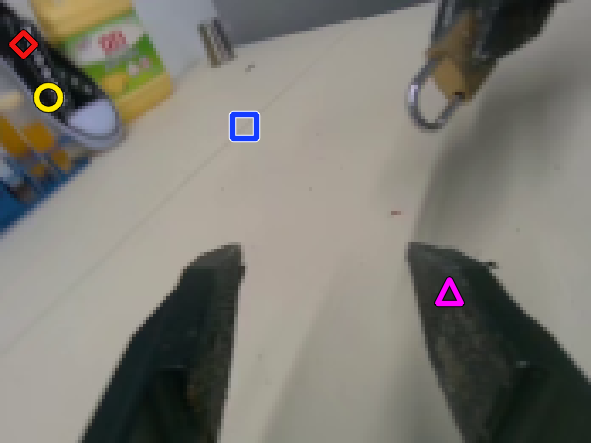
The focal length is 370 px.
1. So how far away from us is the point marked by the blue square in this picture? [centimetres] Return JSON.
{"estimate_cm": 42.4}
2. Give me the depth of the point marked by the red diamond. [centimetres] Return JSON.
{"estimate_cm": 48.6}
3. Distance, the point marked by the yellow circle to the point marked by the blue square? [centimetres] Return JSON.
{"estimate_cm": 31.3}
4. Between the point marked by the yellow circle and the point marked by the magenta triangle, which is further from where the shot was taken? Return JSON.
{"estimate": "point marked by the yellow circle"}
